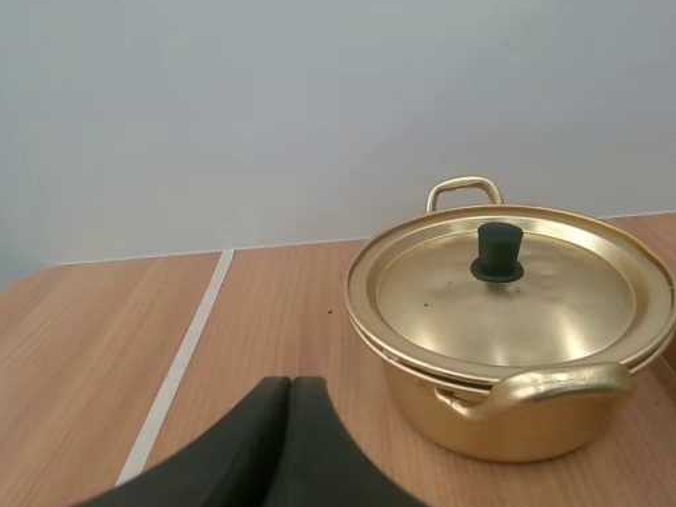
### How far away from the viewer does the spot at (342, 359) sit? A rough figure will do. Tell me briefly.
Maybe 0.35 meters.

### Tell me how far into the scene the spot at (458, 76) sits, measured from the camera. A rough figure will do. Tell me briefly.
Around 0.42 meters.

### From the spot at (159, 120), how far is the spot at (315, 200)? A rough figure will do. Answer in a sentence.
That's roughly 0.15 meters.

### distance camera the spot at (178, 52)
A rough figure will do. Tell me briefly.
Depth: 0.43 meters.

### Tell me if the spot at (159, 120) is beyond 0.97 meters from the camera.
no

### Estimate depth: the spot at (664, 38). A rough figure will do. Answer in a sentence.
I'd say 0.40 meters.

